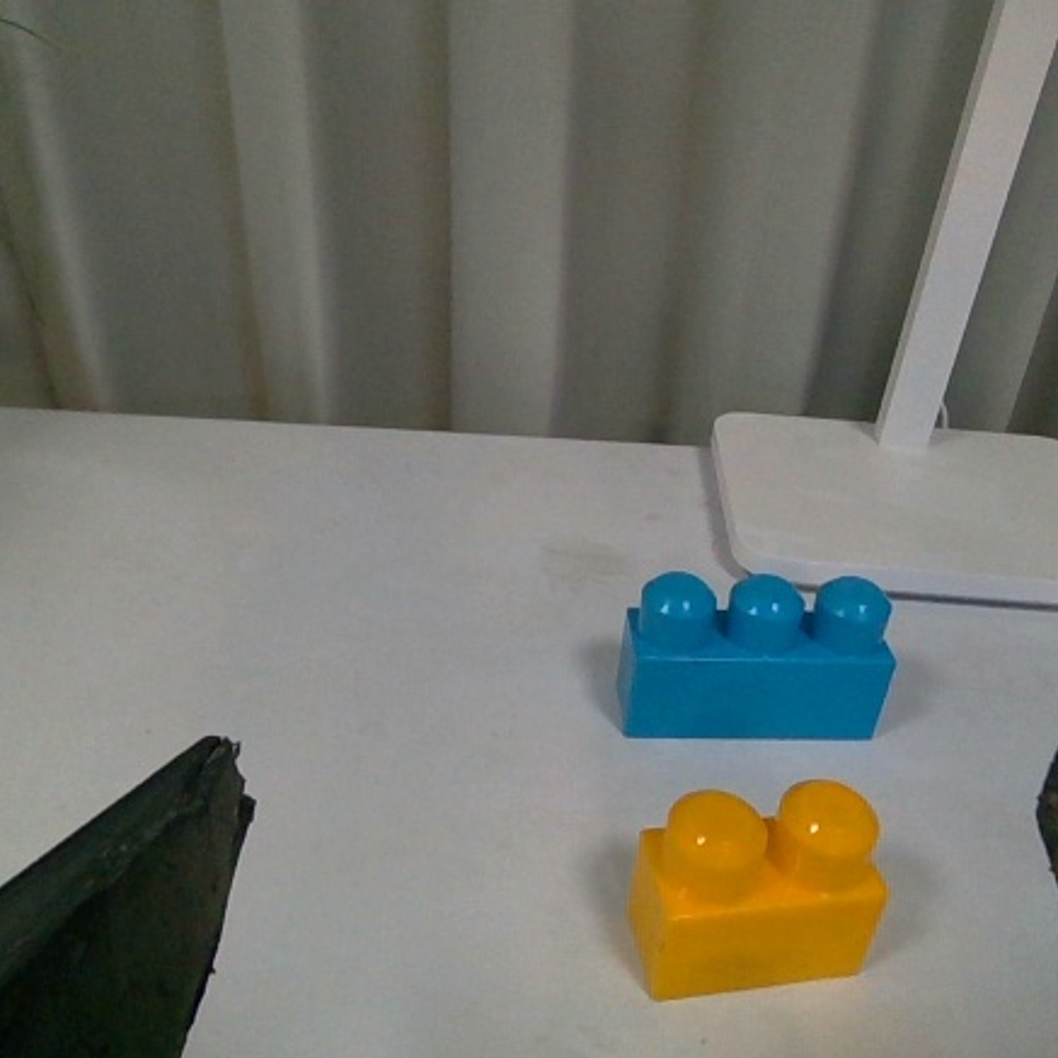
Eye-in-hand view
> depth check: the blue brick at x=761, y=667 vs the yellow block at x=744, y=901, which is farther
The blue brick is farther.
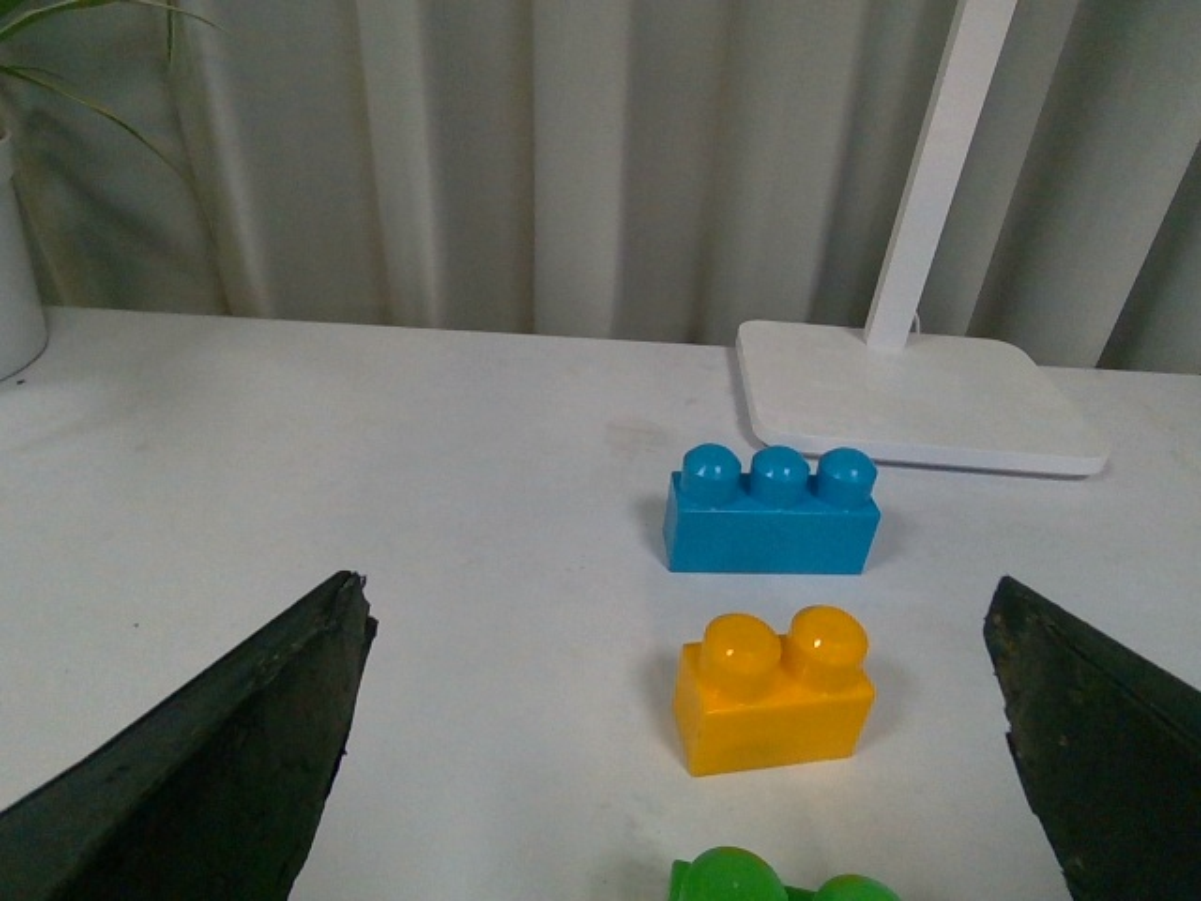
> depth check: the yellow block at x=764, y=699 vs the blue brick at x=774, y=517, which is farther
The blue brick is farther.
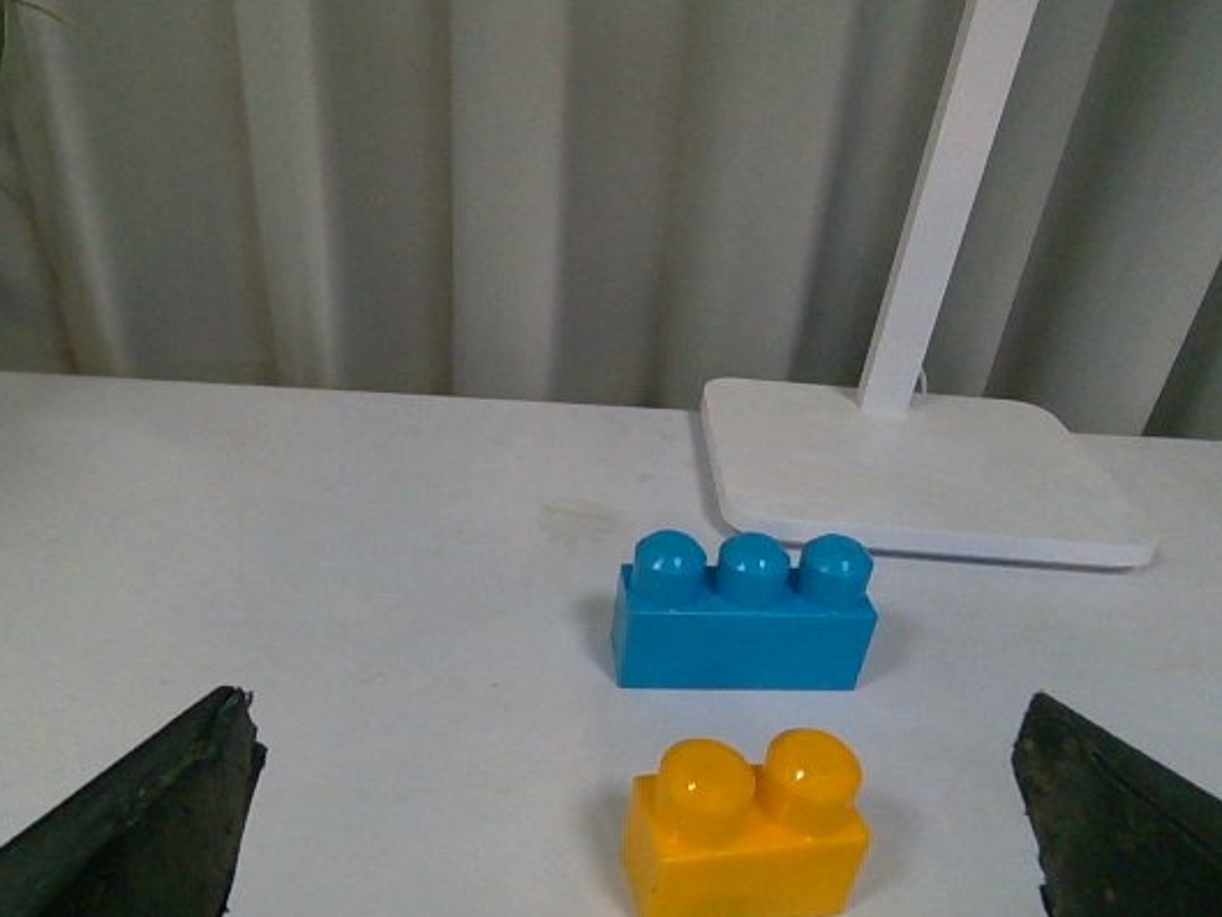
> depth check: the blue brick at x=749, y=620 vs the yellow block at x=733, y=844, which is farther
The blue brick is farther.
